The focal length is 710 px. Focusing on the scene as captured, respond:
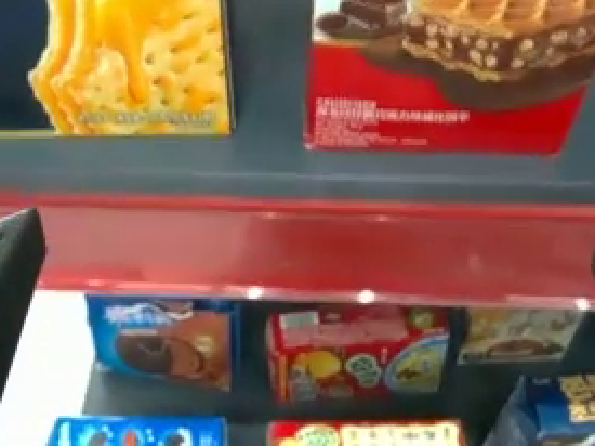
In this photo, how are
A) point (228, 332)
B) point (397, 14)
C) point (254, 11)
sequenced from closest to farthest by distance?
point (397, 14), point (254, 11), point (228, 332)

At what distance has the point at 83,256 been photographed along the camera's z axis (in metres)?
0.27

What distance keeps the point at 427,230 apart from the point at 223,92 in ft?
0.29

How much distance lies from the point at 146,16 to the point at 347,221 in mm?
99

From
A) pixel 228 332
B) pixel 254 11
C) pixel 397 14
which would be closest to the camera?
pixel 397 14

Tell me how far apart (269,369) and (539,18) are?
17.67 inches

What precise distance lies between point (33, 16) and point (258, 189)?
0.10 metres

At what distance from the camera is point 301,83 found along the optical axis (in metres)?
0.29

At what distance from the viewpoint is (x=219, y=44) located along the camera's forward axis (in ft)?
0.82

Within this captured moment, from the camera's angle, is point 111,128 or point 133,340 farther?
point 133,340

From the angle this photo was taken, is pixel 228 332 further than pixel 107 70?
Yes

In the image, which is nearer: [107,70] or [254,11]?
[107,70]

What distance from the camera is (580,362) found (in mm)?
632

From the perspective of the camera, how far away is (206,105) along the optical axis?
10.53 inches

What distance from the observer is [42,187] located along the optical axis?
0.26 m

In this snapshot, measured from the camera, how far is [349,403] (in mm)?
612

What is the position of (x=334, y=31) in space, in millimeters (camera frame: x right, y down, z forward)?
(11, -61, 234)

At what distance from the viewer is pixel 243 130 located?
10.89 inches

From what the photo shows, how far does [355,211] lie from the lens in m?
0.26

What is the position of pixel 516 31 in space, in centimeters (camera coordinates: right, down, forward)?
(6.9, -6.0, 23.3)

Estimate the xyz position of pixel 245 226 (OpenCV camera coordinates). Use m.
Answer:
(-0.020, 0.001, 0.263)

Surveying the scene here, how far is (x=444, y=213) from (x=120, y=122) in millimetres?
126
